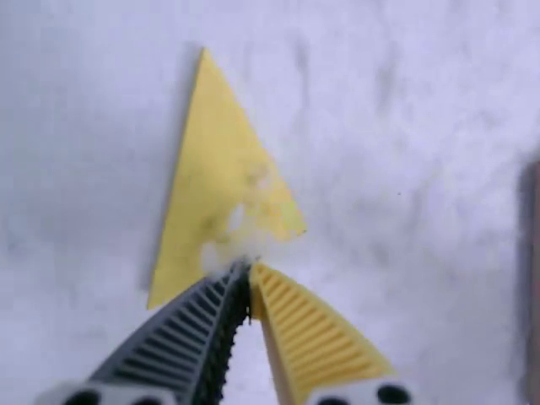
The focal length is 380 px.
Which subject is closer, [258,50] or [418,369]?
[258,50]

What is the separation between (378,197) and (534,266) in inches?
2.52

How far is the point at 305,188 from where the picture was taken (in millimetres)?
139

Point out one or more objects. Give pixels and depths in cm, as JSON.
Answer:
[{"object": "yellow triangle", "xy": [224, 194], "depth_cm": 14.2}]

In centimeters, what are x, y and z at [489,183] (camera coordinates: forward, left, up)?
(13.9, -8.2, 0.5)

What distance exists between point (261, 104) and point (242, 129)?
1.1cm

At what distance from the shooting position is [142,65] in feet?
0.418

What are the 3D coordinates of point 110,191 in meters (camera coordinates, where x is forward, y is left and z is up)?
(0.139, 0.054, 0.002)

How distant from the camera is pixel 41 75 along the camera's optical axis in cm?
12.8

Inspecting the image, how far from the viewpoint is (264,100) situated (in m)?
0.130

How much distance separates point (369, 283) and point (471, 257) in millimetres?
39

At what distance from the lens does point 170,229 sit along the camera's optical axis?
0.479 ft

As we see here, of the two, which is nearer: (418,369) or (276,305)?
(276,305)

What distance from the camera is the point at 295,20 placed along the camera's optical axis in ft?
0.400

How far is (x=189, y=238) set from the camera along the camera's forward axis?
0.481 feet

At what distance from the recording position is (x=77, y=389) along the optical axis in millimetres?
75

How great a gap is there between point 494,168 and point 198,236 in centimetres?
11.0
